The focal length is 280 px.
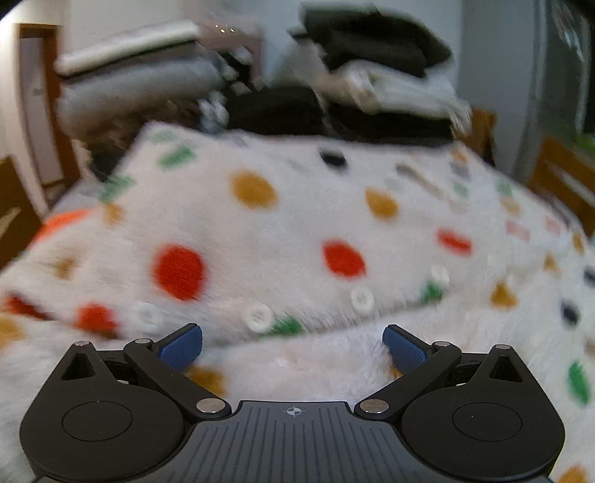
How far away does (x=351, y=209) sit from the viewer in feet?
0.791

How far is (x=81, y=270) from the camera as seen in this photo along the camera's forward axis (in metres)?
0.144

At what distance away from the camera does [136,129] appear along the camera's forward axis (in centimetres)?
35.7

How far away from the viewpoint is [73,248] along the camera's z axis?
0.507 feet

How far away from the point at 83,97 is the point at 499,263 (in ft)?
1.958

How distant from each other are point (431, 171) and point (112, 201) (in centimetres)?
39.6

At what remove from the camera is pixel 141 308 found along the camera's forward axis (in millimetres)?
137

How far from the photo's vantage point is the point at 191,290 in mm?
158

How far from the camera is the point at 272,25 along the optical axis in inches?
30.92

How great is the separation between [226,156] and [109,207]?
11.0 cm

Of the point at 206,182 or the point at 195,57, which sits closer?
the point at 206,182

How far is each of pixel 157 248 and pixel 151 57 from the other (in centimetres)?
37.6

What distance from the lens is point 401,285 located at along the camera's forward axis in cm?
19.4

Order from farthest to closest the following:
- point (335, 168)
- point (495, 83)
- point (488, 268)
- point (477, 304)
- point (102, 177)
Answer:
point (495, 83) > point (102, 177) > point (335, 168) > point (488, 268) > point (477, 304)

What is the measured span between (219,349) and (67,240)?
14.3cm

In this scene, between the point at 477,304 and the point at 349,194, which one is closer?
the point at 477,304

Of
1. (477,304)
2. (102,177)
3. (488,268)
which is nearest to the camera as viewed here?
(477,304)

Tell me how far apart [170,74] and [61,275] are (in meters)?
0.358

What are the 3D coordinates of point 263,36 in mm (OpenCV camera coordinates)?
(-95, -710, 683)

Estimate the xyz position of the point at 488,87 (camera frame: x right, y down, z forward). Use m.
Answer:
(0.958, -0.832, 0.914)

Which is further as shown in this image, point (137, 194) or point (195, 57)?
point (195, 57)

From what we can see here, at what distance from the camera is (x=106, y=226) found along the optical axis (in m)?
0.168

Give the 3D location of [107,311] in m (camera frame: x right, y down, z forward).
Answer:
(-0.102, 0.030, 0.126)
